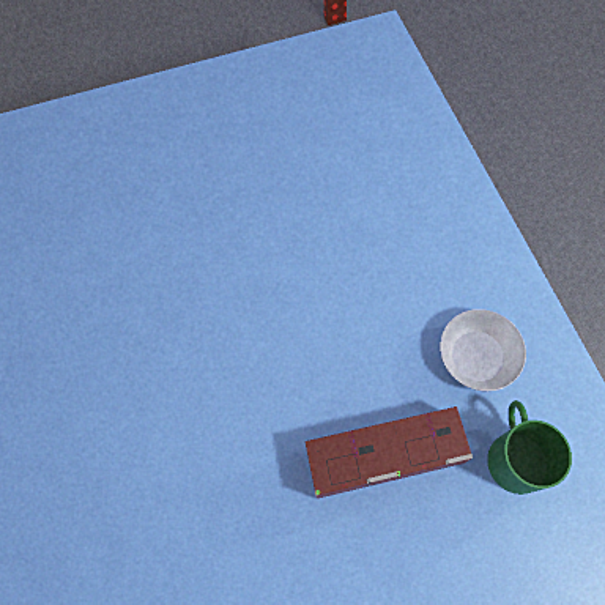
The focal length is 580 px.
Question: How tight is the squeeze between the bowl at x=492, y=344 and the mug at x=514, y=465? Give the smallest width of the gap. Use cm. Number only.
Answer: 2.6

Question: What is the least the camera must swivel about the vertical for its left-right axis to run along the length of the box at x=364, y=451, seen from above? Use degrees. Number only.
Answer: 11

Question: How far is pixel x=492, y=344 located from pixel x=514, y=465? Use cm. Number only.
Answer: 19.0

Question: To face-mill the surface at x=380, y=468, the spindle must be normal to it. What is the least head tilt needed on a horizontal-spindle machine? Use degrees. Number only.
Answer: 89

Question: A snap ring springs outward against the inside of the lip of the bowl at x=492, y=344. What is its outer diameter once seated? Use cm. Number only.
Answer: 12.9

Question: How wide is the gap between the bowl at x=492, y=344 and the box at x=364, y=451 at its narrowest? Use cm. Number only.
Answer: 4.2

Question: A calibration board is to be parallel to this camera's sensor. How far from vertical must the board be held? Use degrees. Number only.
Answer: 67

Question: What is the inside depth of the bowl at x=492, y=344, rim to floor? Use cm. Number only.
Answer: 3.5

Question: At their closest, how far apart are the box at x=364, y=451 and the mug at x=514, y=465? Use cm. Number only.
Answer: 3.5

